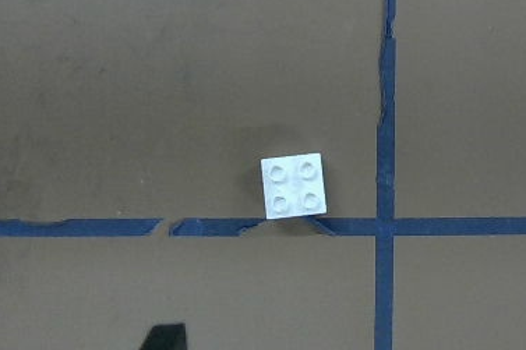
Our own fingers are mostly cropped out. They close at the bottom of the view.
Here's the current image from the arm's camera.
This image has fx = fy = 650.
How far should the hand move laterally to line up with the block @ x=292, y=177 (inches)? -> 1.4 inches to the left
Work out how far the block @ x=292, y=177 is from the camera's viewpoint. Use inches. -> about 13.3 inches
